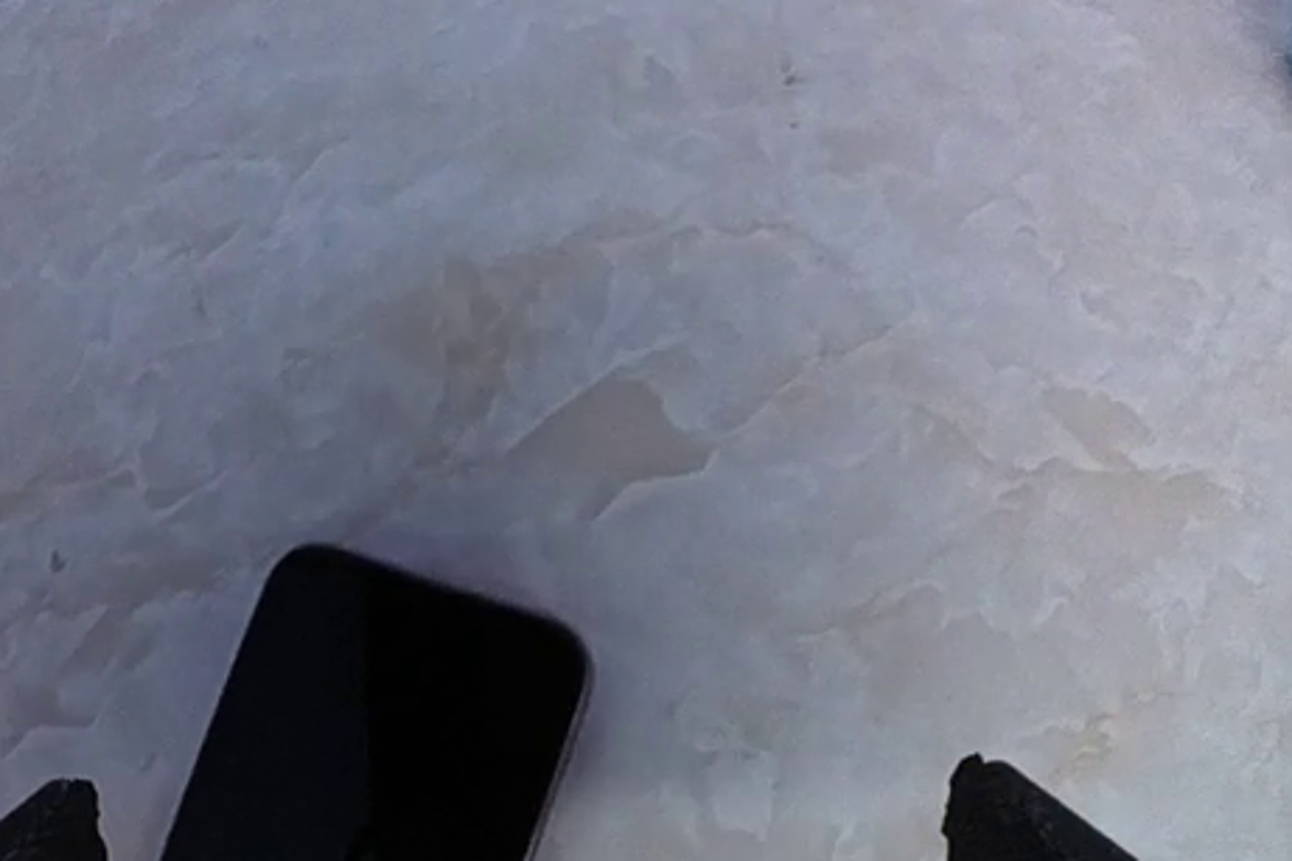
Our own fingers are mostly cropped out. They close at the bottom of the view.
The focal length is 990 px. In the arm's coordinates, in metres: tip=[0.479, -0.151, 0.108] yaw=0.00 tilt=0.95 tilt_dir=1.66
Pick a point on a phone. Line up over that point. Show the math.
Phone: at (371, 789)
Going straight down, the gripper lands at: (583, 837)
Offset right in the picture ≈ -0.040 m
Offset up in the picture ≈ 0.010 m
Picture right, in the arm's axes = (cos(yaw), sin(yaw)) = (cos(0.00), sin(0.00)) = (1.000, 0.000)
Picture up, in the arm's axes = (-sin(yaw), cos(yaw)) = (0.000, 1.000)
Move = offset right * picture right + offset up * picture up = -0.040 * (1.000, 0.000) + 0.010 * (0.000, 1.000) = (-0.040, 0.010) m
Goal = tip + move = (0.479, -0.151) + (-0.040, 0.010) = (0.439, -0.141) m
Distance to move = sqrt((-0.040)^2 + 0.010^2) = 0.041 m
Lined up before moving (within 0.02 m)? 0.041 >= 0.02, so no
